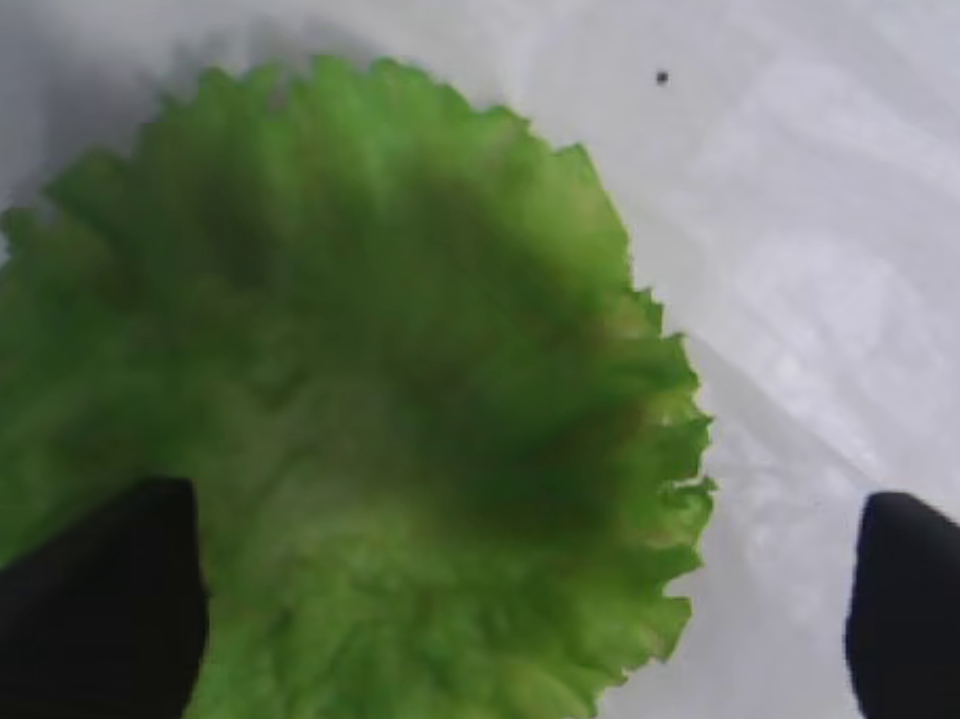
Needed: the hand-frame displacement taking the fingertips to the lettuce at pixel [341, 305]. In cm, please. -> left by 3.0 / up by 1.4 / forward by 4.3
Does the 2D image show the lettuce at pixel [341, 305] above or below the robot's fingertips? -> above
